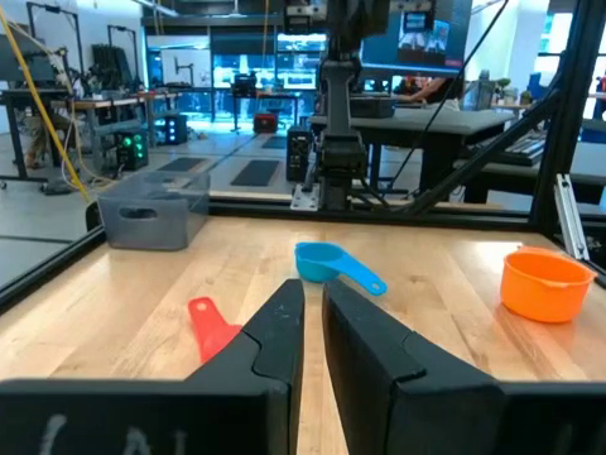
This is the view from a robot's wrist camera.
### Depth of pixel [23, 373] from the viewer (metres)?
About 0.34 metres.

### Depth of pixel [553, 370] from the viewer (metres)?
About 0.38 metres.

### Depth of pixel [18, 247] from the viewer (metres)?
About 2.58 metres.

